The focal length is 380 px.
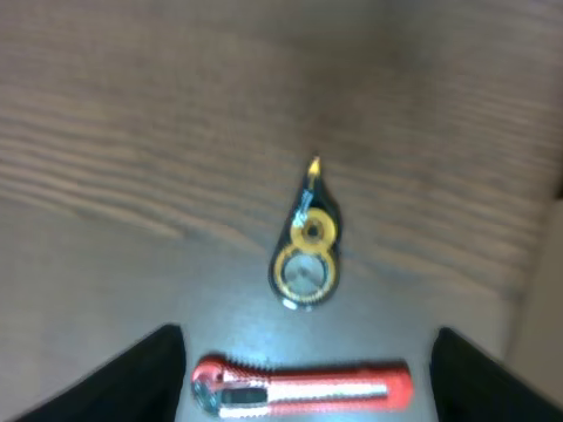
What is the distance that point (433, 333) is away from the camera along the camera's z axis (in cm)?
25.0

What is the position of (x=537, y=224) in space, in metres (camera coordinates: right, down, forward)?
(0.171, 0.009, 0.242)

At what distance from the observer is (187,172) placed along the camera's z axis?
10.48 inches

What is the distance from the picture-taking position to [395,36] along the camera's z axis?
0.821ft

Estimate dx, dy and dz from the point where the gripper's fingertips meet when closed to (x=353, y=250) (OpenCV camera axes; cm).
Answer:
(4.4, -0.8, 15.9)

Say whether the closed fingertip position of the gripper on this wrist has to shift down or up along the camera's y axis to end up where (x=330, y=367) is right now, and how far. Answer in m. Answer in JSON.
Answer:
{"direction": "down", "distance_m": 0.073}

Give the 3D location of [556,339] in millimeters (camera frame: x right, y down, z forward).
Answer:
(149, 70, 195)

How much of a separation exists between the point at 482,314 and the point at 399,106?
15.1 cm

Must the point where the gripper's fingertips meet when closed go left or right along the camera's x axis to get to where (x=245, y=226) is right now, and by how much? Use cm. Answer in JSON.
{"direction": "left", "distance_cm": 2.9}

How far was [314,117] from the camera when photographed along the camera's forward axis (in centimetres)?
25.6

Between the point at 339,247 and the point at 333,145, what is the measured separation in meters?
0.069

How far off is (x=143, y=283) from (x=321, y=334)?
12.8 centimetres

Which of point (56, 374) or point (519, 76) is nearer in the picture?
point (519, 76)

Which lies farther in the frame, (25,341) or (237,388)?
(25,341)

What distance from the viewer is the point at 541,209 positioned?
24.1 centimetres

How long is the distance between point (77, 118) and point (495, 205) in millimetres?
293

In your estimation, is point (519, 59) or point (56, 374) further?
point (56, 374)

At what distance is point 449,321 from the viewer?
0.815 ft

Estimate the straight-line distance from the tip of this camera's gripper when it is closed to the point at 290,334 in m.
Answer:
0.172

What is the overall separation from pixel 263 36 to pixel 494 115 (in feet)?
0.538

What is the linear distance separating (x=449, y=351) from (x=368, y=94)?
0.672 ft

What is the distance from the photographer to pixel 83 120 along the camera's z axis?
10.77 inches

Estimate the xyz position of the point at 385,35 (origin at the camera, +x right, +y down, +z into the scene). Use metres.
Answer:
(0.070, -0.118, 0.251)

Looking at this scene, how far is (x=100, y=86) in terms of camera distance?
0.272 m

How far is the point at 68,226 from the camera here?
27.6 cm
